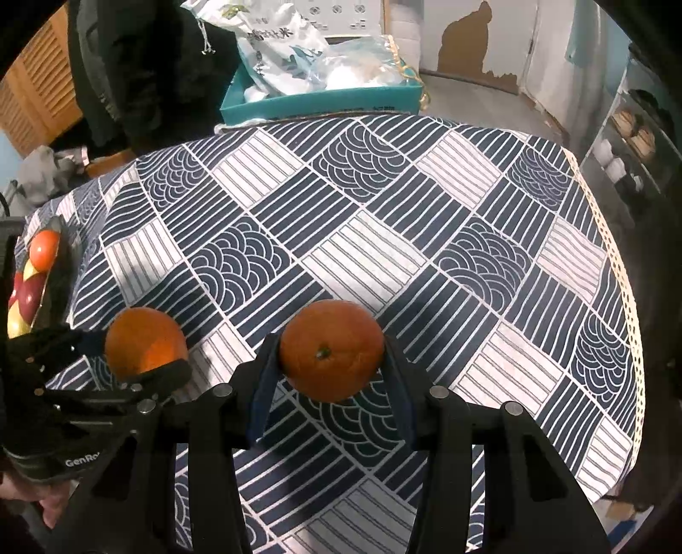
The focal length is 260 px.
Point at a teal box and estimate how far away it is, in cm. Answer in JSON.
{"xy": [401, 96], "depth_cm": 35.5}
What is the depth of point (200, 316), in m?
0.190
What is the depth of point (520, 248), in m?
0.188
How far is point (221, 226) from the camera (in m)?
0.225
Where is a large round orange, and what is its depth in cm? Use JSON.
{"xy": [332, 343], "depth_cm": 9.5}
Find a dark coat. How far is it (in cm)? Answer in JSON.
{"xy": [169, 87], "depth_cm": 41.8}
